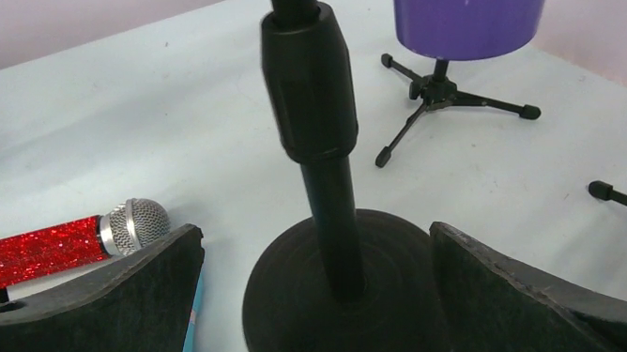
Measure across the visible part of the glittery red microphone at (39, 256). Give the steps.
True size ≈ 3.6 cm
Edge pixels: (32, 232), (45, 275)
Size in the image = √((45 − 32)² + (275 − 232)²) = 45 px
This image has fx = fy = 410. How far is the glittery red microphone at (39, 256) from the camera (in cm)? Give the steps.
Distance = focal length × true size ÷ size in the image = 410 × 3.6 ÷ 45 = 32.8 cm
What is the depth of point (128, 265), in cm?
10.1
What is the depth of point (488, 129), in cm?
46.9
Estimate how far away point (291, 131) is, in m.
0.120
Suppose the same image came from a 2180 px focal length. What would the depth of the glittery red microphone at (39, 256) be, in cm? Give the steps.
Distance = focal length × true size ÷ size in the image = 2180 × 3.6 ÷ 45 = 174.4 cm
